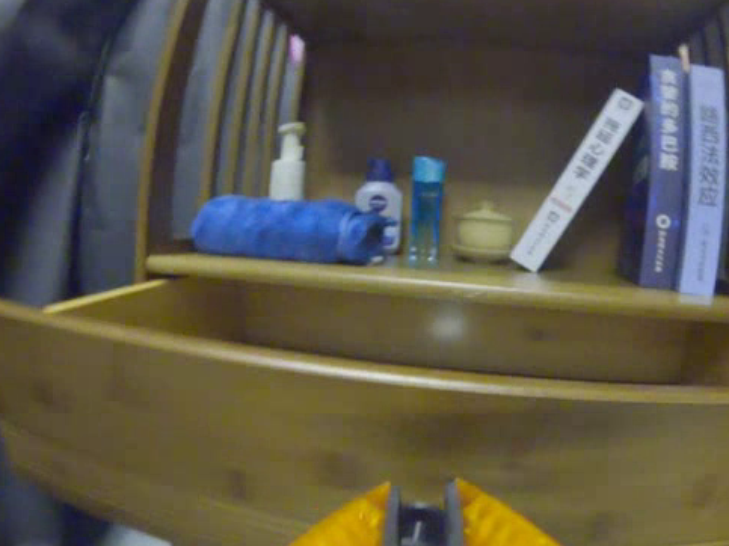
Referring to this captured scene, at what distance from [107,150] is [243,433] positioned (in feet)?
2.491

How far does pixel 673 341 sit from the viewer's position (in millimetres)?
434

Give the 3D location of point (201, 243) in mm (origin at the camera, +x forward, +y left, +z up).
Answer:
(450, 155, 33)

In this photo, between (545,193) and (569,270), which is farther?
(545,193)

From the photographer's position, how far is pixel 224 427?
6.50 inches

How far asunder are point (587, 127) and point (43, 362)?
2.286 feet

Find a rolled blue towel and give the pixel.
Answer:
(287, 230)

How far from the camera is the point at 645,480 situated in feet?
0.442

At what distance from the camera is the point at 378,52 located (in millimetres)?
692

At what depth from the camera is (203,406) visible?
0.546 ft

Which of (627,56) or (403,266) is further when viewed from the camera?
(627,56)

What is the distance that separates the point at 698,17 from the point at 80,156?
3.032 feet

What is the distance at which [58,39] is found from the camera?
24.30 inches

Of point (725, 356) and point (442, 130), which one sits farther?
point (442, 130)

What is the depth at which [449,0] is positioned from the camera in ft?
1.702

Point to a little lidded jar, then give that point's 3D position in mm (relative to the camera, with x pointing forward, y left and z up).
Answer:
(485, 233), at (572, -142, 56)

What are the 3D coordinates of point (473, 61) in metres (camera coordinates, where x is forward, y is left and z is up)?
(0.658, -0.150, 0.363)

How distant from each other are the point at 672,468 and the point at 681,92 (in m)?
0.433

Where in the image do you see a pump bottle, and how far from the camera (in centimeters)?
(289, 163), 63.1 centimeters

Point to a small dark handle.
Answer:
(423,525)

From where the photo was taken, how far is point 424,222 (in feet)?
2.029
